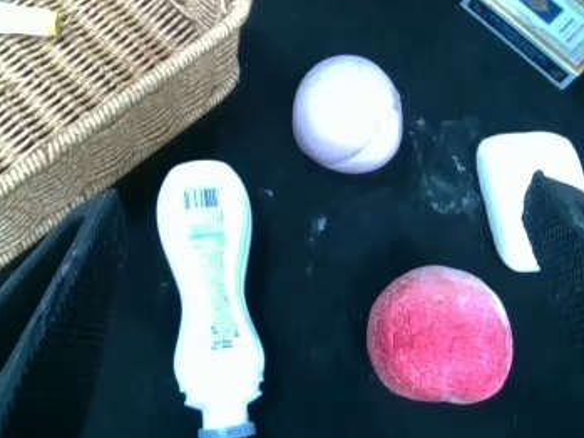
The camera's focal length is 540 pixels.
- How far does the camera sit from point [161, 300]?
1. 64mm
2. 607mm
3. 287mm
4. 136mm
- 3
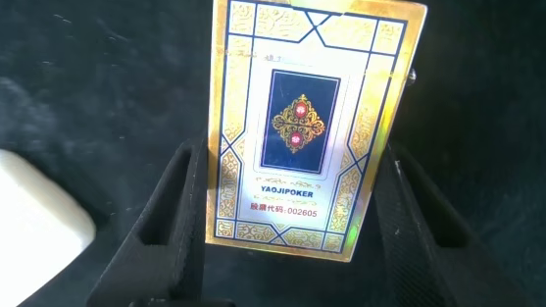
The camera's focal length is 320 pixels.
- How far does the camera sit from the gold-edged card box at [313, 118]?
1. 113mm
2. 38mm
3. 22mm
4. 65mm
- 1
